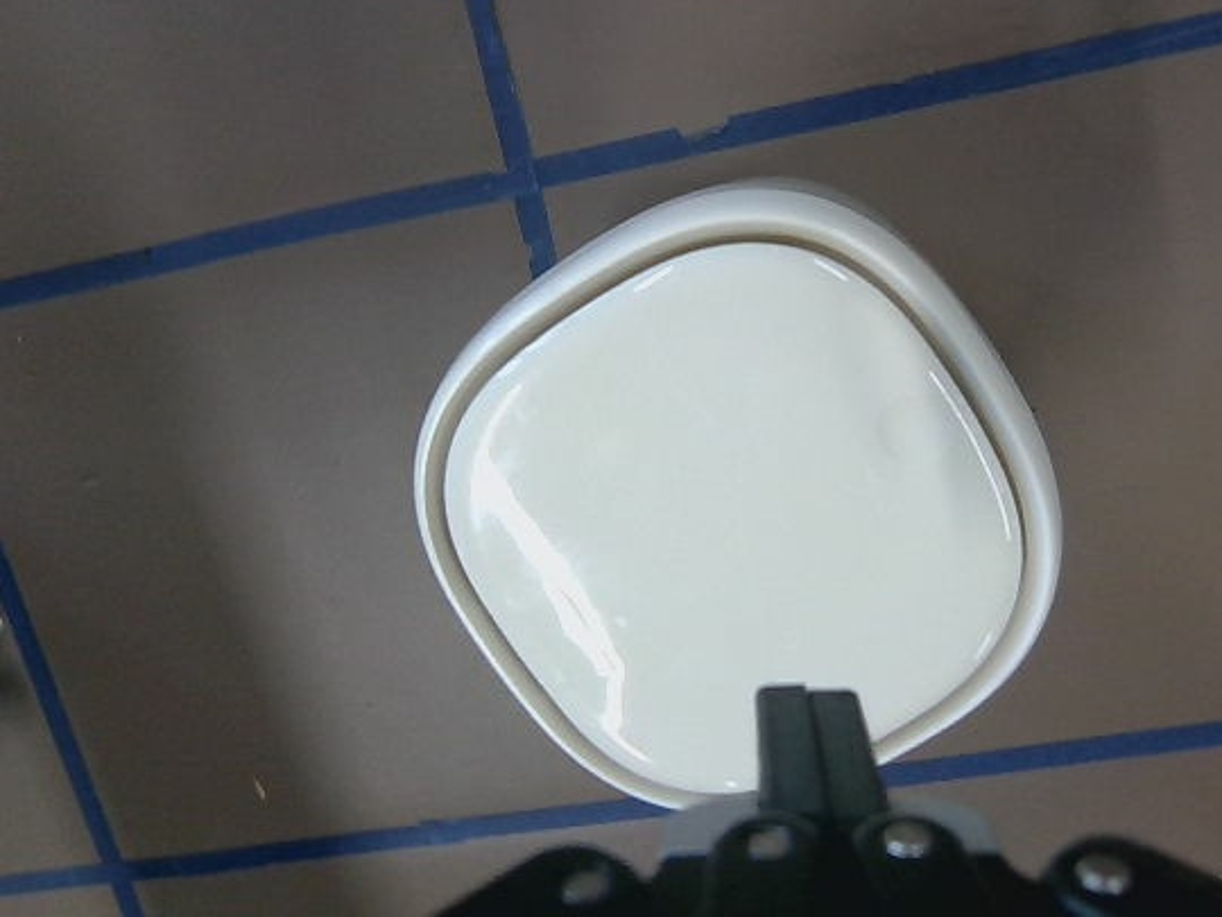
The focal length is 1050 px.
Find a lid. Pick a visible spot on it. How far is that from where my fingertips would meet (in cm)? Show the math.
Where the fingertips would meet: pixel (808, 760), depth ≈ 16.0 cm
Lid: pixel (732, 463), depth ≈ 21.8 cm
Forward = object depth − fingertip depth = 21.8 − 16.0 = 5.8 cm
Right of the fingertips ≈ -1.2 cm
Down from the fingertips ≈ -4.0 cm
Distance = √(forward² + right² + down²) = √(5.8² + (-1.2)² + (-4.0)²) = 7.1 cm
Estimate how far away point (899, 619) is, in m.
0.224
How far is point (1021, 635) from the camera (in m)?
0.224
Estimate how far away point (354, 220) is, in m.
0.351
